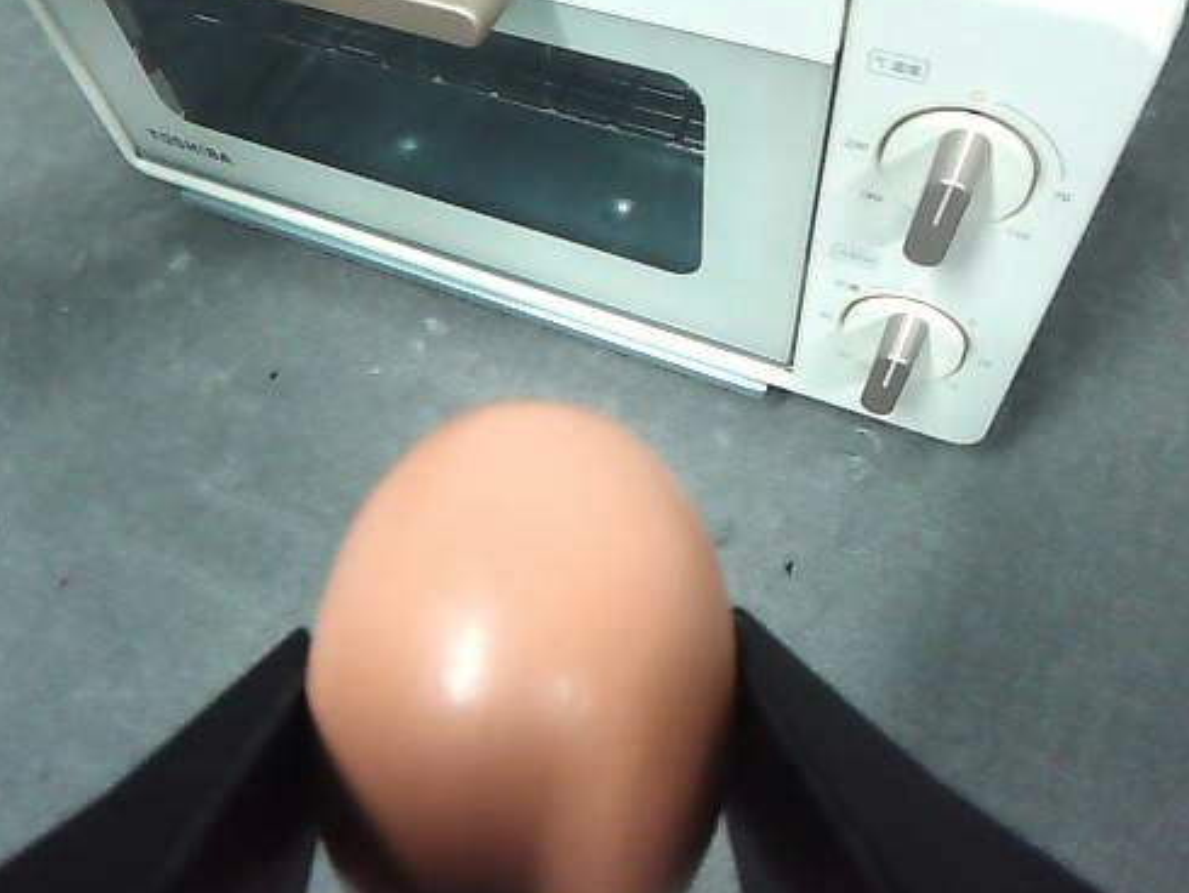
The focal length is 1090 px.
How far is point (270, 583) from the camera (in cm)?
40.0
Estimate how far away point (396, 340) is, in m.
0.449
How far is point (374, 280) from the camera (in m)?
0.467
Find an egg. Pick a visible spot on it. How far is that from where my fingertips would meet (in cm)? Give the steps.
Where the fingertips would meet: at (523, 654), depth ≈ 12.3 cm
Egg: at (525, 663), depth ≈ 9.3 cm
Ahead = object depth - fingertip depth = 9.3 - 12.3 = -3.0 cm
Right of the fingertips ≈ 0.0 cm
Down from the fingertips ≈ -0.7 cm
Distance = √(ahead² + right² + down²) = √((-3.0)² + 0.0² + (-0.7)²) = 3.1 cm
